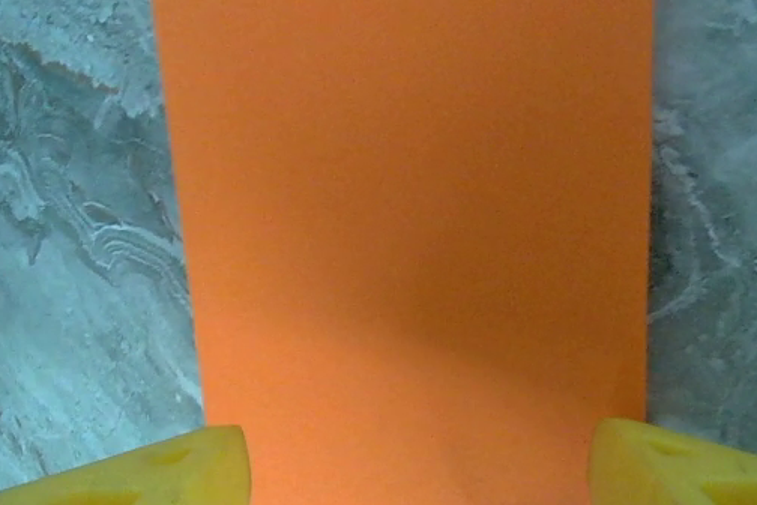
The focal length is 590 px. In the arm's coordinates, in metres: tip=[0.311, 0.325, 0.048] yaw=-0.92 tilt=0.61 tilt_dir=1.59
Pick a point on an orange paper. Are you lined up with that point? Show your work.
Orange paper: at (406, 51)
Where the gripper would land, going straight down: (466, 411)
Gap right in the picture ≈ -0.008 m
Gap up in the picture ≈ 0.065 m
Picture right, in the arm's axes = (cos(yaw), sin(yaw)) = (cos(-0.92), sin(-0.92)) = (0.606, -0.796)
Picture up, in the arm's axes = (-sin(yaw), cos(yaw)) = (0.796, 0.606)
Move = gap right × picture right + gap up × picture up = -0.008 × (0.606, -0.796) + 0.065 × (0.796, 0.606) = (0.047, 0.046) m
New position = tip + move = (0.311, 0.325) + (0.047, 0.046) = (0.358, 0.371) m
Length of the move = √(0.047² + 0.046²) = 0.066 m
Lined up (within 0.02 m)? 0.066 ≥ 0.02, so no
